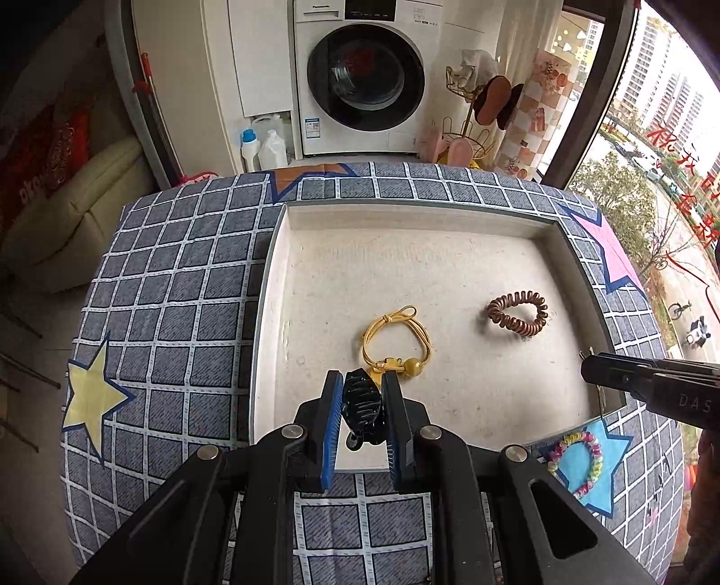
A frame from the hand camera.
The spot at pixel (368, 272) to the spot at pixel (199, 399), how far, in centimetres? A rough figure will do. 17 centimetres
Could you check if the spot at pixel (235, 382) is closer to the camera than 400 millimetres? yes
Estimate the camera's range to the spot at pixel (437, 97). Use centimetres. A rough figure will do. 97 centimetres
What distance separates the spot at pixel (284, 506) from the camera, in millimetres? 48 millimetres
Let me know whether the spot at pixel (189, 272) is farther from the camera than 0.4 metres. no
